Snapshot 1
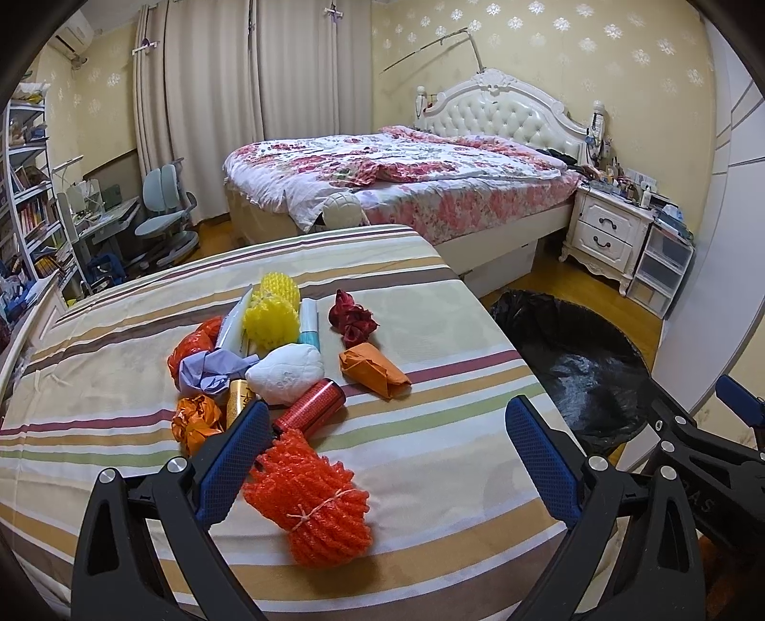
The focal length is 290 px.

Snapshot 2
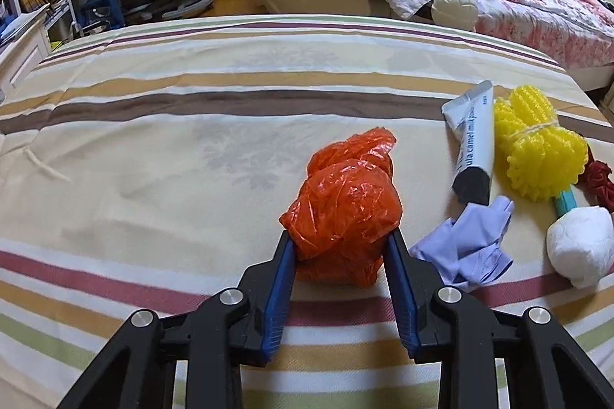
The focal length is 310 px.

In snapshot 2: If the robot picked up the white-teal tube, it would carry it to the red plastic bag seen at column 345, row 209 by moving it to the left in the frame.
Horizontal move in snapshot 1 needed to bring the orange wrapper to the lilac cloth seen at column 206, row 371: left.
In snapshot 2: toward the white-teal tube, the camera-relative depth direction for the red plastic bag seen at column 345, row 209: farther
